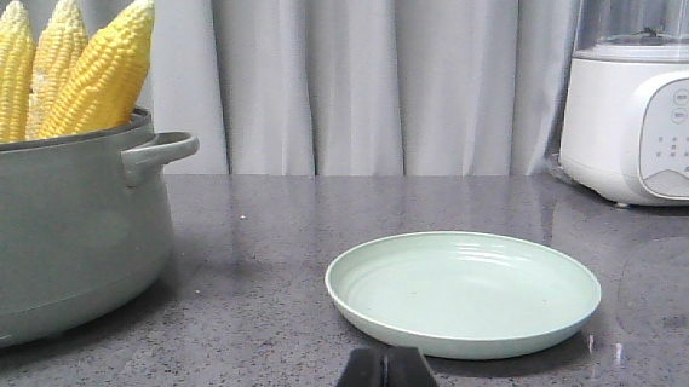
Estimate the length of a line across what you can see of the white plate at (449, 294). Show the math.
Real size ≈ 18.5 cm
Edge pixels: (326, 285), (597, 305)
Size in pixels = √((597 - 326)² + (305 - 285)²) = 272 px
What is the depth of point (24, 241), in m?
0.351
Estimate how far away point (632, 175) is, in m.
0.665
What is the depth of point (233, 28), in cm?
80.5
